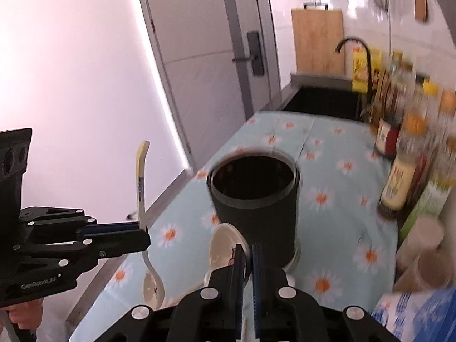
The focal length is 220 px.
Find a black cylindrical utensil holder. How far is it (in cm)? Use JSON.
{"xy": [258, 203], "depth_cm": 21.6}
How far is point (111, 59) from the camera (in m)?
1.051
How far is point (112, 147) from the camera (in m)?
1.307
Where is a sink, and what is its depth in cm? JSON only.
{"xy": [324, 102], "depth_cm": 99.0}
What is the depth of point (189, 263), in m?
0.358
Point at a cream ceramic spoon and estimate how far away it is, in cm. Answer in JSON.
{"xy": [222, 245], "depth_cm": 14.5}
